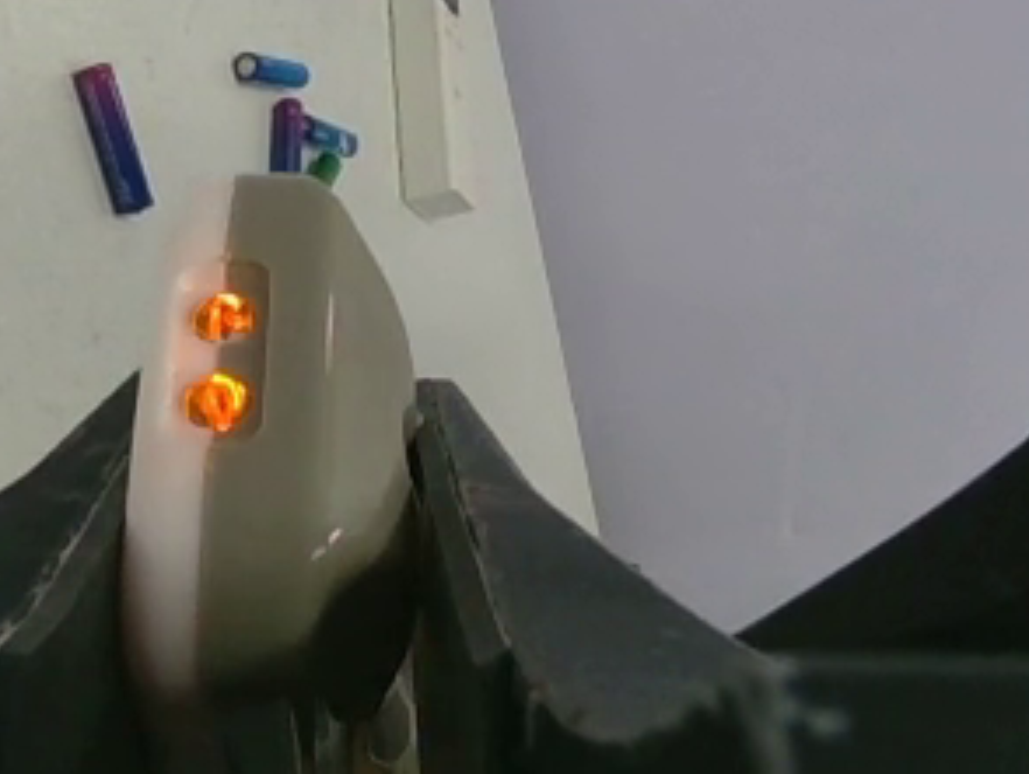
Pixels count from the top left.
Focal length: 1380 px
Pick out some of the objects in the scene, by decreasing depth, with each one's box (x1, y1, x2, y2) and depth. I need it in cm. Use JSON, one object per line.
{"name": "purple battery", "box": [270, 98, 308, 175], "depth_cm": 49.7}
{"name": "blue battery", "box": [231, 53, 312, 88], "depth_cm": 49.0}
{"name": "purple battery", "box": [74, 63, 154, 217], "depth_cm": 38.3}

